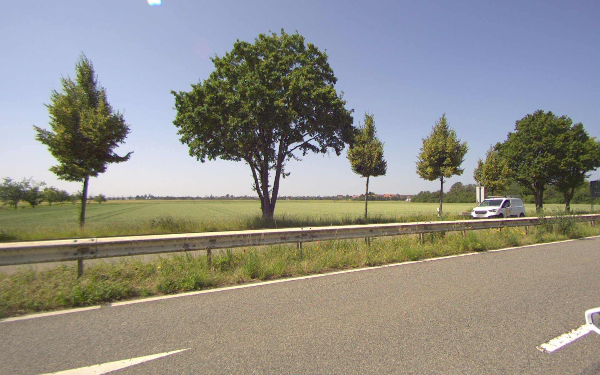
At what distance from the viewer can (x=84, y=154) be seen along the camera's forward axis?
16.9m

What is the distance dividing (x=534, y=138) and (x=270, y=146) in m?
36.0

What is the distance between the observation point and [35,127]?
1519cm

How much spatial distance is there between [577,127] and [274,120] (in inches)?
1759

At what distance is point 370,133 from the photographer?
90.9 ft

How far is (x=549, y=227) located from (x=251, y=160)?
600 inches

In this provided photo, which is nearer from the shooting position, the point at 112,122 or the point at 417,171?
the point at 112,122

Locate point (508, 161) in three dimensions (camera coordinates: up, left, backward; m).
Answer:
(3.61, -27.33, -40.69)

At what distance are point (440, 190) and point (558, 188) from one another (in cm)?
2458

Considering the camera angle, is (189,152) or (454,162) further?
(454,162)

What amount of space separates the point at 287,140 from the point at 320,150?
147 inches

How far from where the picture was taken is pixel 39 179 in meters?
78.4

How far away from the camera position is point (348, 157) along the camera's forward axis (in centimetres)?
2874

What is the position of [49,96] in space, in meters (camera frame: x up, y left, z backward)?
(4.86, 13.64, -16.63)

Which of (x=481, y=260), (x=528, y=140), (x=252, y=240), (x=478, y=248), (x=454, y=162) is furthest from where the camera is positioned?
(x=528, y=140)

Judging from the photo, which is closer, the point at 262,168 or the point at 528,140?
the point at 262,168

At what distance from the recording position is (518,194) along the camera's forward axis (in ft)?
76.5

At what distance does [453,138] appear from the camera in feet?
108

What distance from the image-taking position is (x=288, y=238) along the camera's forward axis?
6.51 meters

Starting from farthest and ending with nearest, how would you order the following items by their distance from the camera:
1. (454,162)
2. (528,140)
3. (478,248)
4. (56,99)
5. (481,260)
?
(528,140), (454,162), (56,99), (478,248), (481,260)

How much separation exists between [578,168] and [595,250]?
46.3 metres

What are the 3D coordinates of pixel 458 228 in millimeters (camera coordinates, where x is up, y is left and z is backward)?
(-1172, -4936, -9707)

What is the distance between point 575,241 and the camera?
32.4 ft
